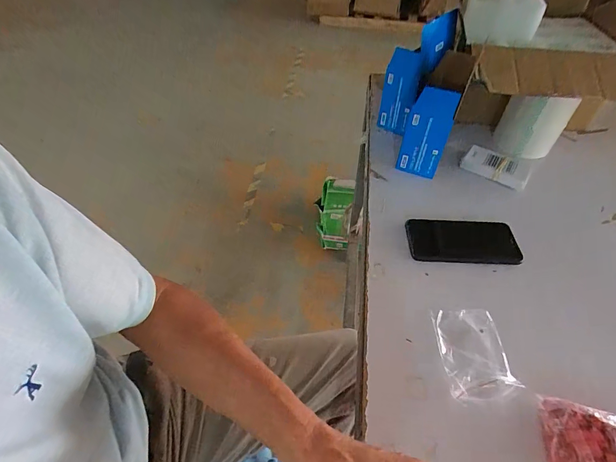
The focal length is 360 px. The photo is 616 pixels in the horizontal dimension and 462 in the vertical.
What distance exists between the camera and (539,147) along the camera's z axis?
28.19 inches

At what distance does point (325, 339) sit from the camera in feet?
2.112

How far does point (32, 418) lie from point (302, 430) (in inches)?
7.71

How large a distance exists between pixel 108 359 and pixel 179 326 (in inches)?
4.95

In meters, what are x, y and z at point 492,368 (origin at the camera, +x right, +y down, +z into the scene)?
(0.202, 0.151, 0.390)

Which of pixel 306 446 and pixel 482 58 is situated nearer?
pixel 306 446

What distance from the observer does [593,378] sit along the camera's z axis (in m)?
0.522

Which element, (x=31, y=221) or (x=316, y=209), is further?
(x=316, y=209)

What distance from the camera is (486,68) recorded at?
658 mm

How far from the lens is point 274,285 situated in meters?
1.525

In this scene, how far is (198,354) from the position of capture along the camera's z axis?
33.7 cm

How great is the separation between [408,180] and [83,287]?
1.764 ft

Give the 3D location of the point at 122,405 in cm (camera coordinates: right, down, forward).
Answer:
(-19.8, 18.6, 37.9)

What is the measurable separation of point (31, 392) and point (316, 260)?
1278mm

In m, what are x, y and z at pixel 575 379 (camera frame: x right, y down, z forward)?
(0.400, 0.222, 0.530)

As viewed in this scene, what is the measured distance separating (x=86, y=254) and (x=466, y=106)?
70.1 cm

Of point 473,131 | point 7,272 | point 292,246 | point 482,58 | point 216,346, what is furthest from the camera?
point 292,246

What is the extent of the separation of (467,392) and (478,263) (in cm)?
19.5

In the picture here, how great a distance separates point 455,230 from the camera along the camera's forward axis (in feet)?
1.810

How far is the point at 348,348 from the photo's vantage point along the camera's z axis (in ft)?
2.029

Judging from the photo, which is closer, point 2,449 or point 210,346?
point 2,449

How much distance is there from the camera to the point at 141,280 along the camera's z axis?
0.352 meters

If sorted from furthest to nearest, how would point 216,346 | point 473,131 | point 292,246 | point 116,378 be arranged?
point 292,246
point 473,131
point 116,378
point 216,346
